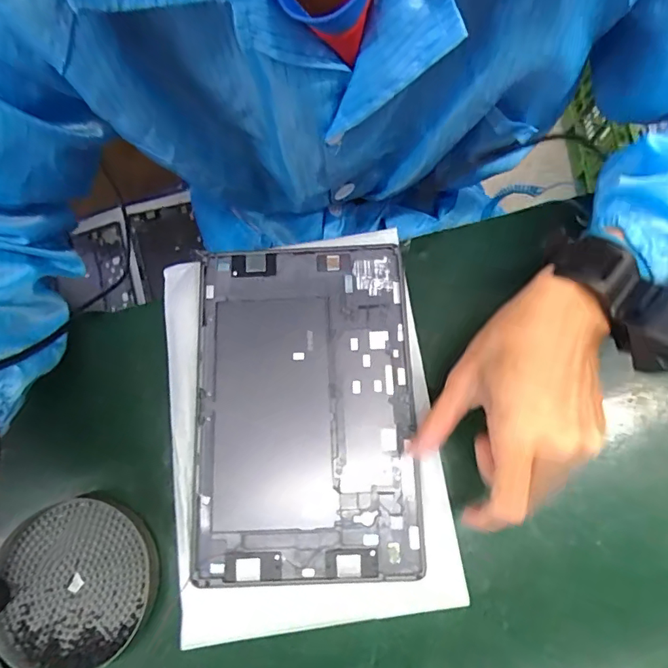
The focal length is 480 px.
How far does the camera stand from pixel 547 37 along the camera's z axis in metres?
0.24

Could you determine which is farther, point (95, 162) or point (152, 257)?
point (152, 257)

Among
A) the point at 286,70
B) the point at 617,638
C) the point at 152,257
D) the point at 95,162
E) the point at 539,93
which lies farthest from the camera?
the point at 152,257

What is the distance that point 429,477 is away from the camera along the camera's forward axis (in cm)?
35.7

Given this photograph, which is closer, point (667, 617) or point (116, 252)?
point (667, 617)

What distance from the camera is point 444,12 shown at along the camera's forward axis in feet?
0.71

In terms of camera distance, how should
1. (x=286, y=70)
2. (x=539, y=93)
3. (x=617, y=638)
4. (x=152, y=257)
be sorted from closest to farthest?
(x=286, y=70) < (x=539, y=93) < (x=617, y=638) < (x=152, y=257)

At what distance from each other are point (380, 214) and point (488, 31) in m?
0.27

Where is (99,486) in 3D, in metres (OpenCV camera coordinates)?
(-0.181, 0.118, 0.369)

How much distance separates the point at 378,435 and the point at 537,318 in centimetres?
14.8

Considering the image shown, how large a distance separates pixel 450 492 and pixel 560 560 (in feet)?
0.29

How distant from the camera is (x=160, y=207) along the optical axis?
0.98 metres

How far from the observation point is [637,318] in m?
0.27

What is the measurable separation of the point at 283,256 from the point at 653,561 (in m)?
0.36

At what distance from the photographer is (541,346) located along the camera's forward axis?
274 mm

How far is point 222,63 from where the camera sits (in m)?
0.27

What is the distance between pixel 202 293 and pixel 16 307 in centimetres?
13.0

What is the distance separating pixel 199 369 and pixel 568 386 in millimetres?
262

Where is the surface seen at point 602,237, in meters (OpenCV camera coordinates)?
(0.164, -0.059, 0.293)

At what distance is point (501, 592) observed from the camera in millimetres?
337

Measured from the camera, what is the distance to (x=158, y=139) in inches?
11.54

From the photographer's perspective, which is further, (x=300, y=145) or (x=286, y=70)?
(x=300, y=145)

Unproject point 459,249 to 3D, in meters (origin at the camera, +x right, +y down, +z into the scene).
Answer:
(0.108, -0.072, 0.411)
